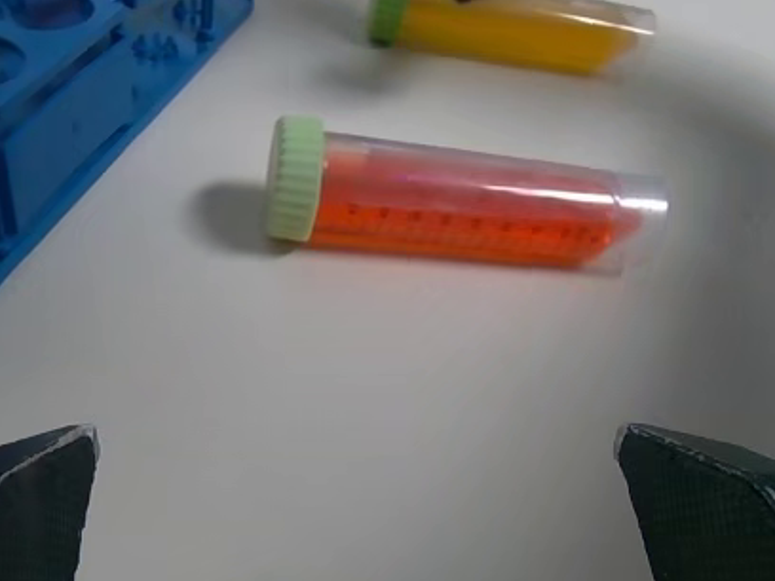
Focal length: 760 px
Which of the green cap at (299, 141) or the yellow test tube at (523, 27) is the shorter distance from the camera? green cap
